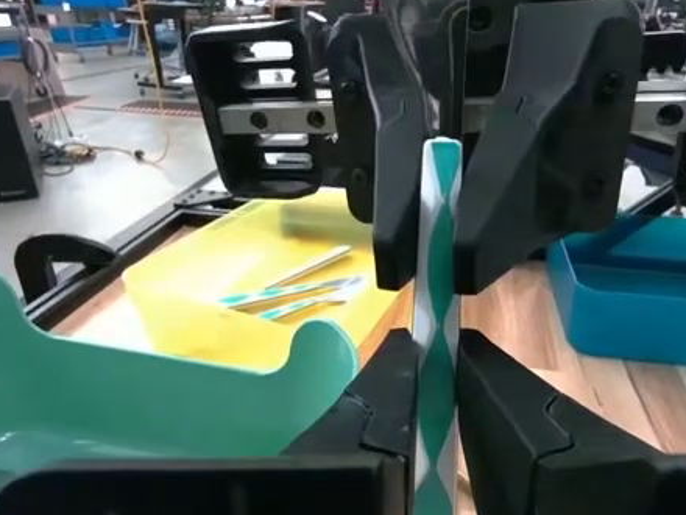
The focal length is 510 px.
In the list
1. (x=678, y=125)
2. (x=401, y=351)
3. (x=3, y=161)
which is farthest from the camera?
(x=3, y=161)

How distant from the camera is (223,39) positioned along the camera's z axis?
172mm

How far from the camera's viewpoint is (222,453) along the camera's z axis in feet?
1.030

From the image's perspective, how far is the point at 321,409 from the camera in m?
0.266

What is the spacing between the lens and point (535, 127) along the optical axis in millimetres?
110

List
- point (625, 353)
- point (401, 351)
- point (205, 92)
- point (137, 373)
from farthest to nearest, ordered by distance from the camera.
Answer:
point (625, 353)
point (137, 373)
point (205, 92)
point (401, 351)

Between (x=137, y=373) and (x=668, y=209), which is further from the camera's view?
(x=668, y=209)

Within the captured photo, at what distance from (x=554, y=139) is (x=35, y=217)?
3177 mm

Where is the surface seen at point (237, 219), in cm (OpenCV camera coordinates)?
(-10.7, -4.0, 54.0)

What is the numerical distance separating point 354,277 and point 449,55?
410 millimetres

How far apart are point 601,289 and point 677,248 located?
0.347 feet

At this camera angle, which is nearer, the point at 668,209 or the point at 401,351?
the point at 401,351

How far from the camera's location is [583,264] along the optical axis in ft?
1.793

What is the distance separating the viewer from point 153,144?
12.969ft

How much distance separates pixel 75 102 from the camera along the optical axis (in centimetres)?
490.8

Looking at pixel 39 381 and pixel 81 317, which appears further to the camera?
pixel 81 317

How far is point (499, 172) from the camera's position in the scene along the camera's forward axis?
10.3 centimetres

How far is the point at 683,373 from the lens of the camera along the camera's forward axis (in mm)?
388

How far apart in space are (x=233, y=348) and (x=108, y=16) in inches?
227.17

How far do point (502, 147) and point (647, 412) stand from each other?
1.118 feet

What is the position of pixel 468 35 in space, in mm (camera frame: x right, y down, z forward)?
(34, -60, 133)

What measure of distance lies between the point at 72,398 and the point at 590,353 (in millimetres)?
389

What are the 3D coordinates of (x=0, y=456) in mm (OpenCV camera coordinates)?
(-208, 122, 327)
